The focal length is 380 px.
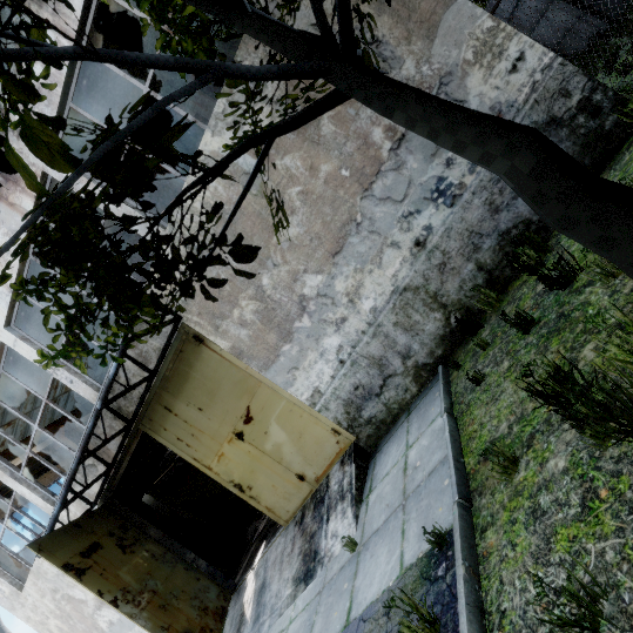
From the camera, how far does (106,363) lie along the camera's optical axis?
16.5ft

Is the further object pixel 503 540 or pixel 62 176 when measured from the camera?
pixel 62 176

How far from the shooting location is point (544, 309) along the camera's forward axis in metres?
4.14

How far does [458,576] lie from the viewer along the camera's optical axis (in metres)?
2.57

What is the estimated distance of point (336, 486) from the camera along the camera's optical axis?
22.0 ft

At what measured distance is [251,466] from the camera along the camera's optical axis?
7.80 m

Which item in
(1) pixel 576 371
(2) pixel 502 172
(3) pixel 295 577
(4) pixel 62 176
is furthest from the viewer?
(4) pixel 62 176

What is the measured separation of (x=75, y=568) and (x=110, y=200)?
693cm

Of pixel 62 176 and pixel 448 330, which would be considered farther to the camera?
pixel 62 176

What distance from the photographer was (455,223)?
563 centimetres

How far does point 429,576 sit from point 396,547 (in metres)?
0.87

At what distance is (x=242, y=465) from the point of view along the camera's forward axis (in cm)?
785

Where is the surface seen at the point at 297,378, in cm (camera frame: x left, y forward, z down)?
(34, 701, 117)

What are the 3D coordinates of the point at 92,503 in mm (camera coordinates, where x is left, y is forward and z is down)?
(5523, 9347, 4626)

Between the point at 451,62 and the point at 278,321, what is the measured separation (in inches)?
183

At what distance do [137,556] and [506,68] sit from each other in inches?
439

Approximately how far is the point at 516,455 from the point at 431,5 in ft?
18.4

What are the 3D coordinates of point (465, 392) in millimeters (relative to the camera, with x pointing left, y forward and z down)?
(-1917, 4732, 984)

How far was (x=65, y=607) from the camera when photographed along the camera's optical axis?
35.8 ft

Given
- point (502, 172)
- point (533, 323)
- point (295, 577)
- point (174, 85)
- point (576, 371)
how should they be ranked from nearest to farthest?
point (502, 172), point (576, 371), point (533, 323), point (295, 577), point (174, 85)

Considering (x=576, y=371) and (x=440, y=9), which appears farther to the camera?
(x=440, y=9)

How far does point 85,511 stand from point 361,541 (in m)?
7.65

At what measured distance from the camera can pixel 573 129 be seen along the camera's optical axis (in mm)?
4962
